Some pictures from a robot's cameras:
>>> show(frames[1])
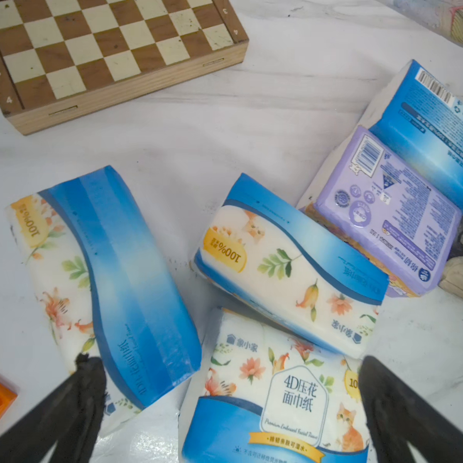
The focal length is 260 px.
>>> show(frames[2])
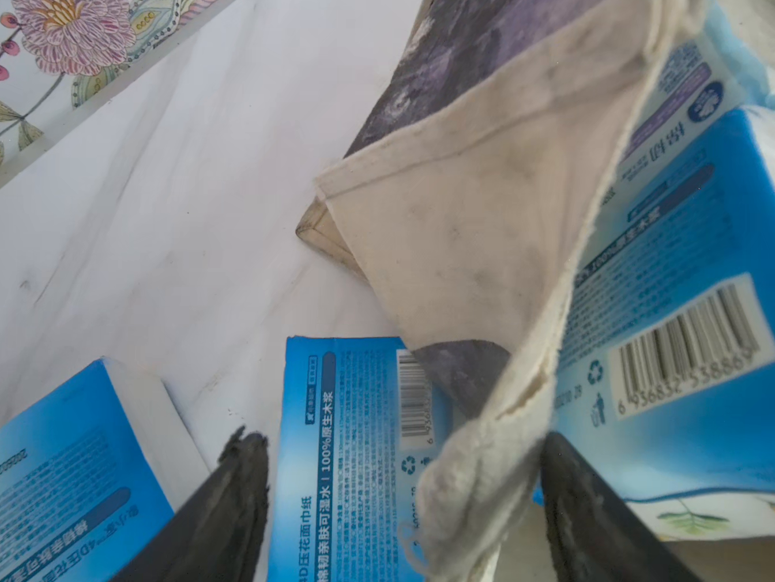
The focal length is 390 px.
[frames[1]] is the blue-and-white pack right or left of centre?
Right.

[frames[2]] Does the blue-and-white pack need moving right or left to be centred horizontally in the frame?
Right.

